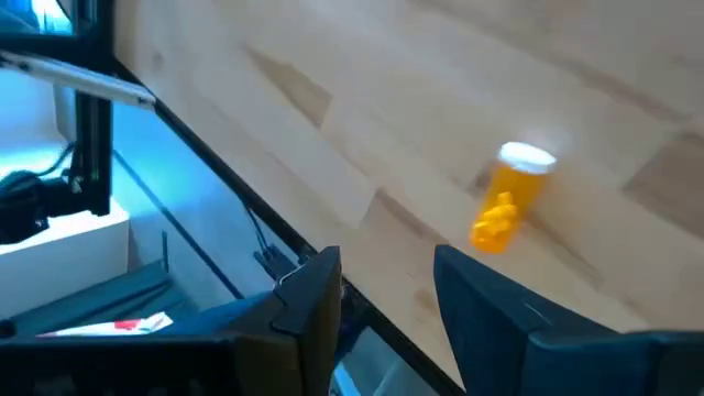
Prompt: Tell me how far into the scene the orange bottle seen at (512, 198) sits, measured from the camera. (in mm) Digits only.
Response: 208

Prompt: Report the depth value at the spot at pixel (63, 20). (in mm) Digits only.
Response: 453

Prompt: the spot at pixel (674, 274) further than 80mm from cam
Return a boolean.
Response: True

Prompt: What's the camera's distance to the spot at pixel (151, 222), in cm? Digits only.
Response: 223.0

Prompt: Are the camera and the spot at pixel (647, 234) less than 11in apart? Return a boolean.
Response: True

